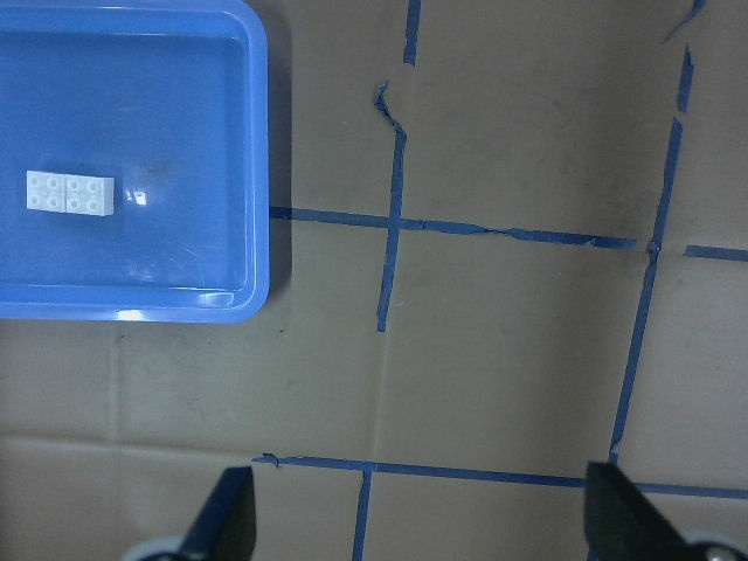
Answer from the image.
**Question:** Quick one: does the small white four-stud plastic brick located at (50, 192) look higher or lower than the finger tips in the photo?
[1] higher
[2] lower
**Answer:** 1

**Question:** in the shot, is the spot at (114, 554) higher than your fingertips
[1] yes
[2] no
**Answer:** 2

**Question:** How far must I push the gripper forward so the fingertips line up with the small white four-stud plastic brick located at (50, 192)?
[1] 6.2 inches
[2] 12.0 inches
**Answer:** 2

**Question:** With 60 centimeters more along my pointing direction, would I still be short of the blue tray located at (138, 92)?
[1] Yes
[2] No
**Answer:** 2

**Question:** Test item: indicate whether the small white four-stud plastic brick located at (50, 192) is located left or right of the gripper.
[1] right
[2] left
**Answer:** 2

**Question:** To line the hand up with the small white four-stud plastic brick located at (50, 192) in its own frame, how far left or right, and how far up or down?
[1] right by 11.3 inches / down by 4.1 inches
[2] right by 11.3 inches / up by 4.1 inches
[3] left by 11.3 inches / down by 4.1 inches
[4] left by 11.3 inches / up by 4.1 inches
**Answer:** 4

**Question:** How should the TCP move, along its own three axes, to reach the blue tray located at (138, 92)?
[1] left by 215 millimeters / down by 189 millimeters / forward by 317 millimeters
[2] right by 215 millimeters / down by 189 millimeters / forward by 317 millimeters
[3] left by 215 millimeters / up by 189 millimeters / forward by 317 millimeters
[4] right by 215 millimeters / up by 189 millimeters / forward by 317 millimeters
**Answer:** 3

